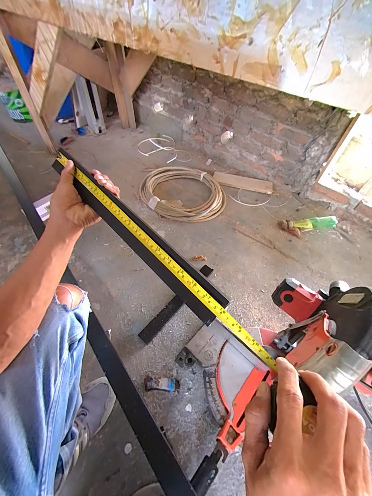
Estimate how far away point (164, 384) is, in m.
0.59
